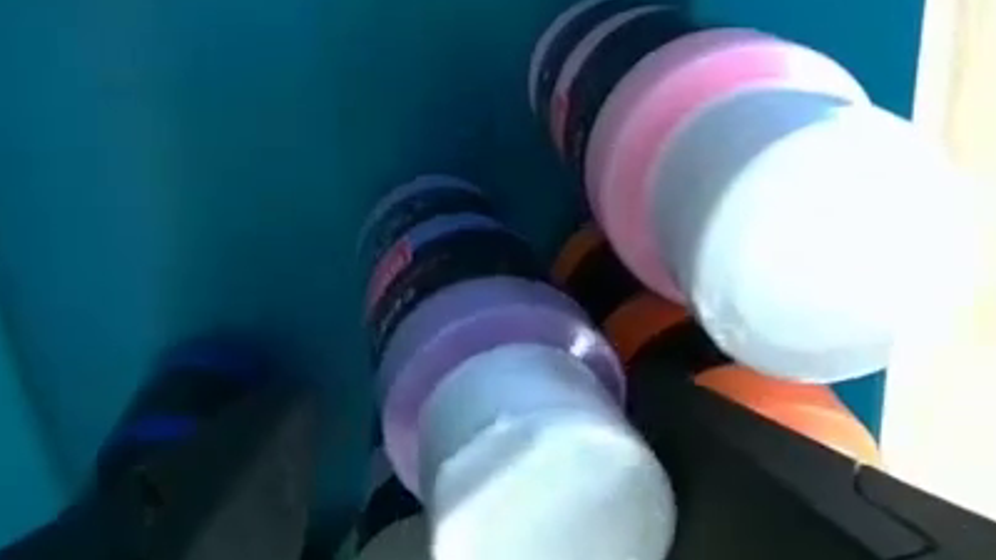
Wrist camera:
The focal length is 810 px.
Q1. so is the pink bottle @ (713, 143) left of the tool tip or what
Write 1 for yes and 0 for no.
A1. 0

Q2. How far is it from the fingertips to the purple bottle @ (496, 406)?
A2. ~28 mm.

